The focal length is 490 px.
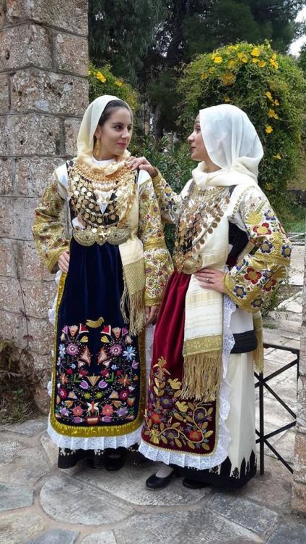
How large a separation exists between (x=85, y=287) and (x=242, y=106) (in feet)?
10.3

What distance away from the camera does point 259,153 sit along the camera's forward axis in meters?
2.30

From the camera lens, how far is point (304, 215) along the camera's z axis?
17281 millimetres

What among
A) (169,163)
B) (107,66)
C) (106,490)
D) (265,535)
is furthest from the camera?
(107,66)

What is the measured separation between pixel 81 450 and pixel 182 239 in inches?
52.5

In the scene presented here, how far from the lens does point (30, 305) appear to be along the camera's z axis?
3.42 metres

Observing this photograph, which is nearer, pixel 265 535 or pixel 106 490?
pixel 265 535

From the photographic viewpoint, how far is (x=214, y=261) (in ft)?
7.43

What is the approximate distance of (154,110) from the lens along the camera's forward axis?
1852cm

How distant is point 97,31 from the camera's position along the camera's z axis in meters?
13.7

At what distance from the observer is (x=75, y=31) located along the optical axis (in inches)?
129

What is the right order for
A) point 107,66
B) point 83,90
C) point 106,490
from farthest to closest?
1. point 107,66
2. point 83,90
3. point 106,490

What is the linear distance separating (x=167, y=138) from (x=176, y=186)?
0.50 meters

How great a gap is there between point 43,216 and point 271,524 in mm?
1951

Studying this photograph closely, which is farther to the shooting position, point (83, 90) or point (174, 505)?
point (83, 90)

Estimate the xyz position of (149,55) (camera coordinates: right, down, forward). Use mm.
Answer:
(-124, -8203, 18422)

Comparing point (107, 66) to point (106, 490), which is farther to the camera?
point (107, 66)

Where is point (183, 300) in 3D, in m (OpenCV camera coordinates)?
(0.15, 0.14, 2.37)

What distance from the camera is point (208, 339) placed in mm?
2250

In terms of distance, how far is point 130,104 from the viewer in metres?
6.13

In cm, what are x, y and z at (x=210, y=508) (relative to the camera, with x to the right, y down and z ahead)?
(28, 116, 238)

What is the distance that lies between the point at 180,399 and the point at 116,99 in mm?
1535

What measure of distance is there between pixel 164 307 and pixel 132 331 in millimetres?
218
